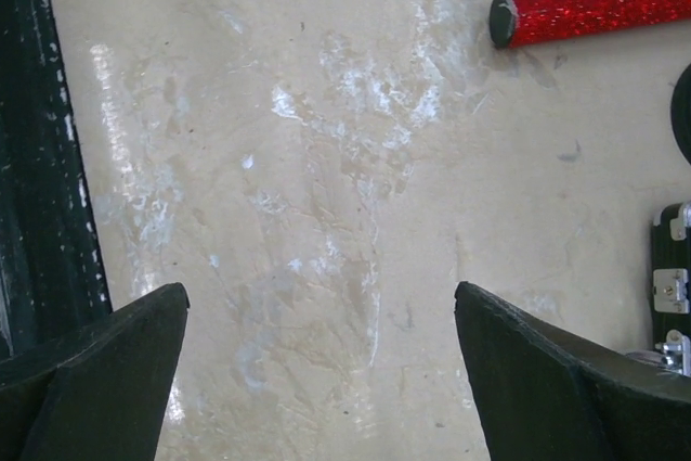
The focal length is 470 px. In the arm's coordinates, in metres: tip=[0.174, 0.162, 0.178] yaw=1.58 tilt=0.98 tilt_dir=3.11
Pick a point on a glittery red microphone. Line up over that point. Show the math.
Glittery red microphone: pixel (587, 4)
Going straight down, the gripper lands at: (303, 317)
Gap right in the image ≈ 0.187 m
Gap up in the image ≈ 0.204 m
Image right, in the arm's axes = (cos(yaw), sin(yaw)) = (cos(1.58), sin(1.58)) = (-0.009, 1.000)
Image up, in the arm's axes = (-sin(yaw), cos(yaw)) = (-1.000, -0.009)
Move = gap right × image right + gap up × image up = 0.187 × (-0.009, 1.000) + 0.204 × (-1.000, -0.009) = (-0.206, 0.185) m
Goal = tip + move = (0.174, 0.162) + (-0.206, 0.185) = (-0.032, 0.347) m
Length of the move = √((-0.206)² + 0.185²) = 0.277 m
Lined up before the move (within 0.02 m)? 0.277 ≥ 0.02, so no
